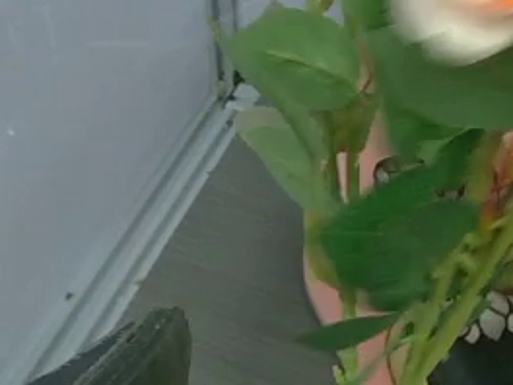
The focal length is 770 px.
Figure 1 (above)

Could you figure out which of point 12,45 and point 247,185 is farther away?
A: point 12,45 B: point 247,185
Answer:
B
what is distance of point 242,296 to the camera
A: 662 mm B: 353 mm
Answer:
A
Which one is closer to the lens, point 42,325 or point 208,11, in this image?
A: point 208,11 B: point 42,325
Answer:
B
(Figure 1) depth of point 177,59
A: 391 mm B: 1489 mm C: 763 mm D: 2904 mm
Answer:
C
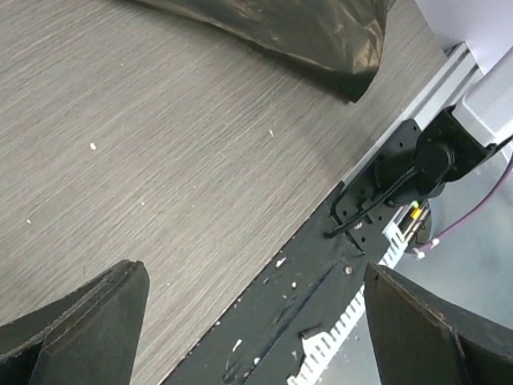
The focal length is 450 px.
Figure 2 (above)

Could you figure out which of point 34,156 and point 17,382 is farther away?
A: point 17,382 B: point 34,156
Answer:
B
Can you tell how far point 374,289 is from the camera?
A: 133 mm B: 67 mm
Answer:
A
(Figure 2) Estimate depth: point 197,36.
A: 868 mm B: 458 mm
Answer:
B
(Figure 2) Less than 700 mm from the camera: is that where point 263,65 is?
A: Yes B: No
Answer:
A
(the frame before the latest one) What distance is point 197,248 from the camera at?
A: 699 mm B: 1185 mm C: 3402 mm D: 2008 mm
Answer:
A
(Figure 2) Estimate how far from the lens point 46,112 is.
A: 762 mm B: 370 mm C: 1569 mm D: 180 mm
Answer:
B
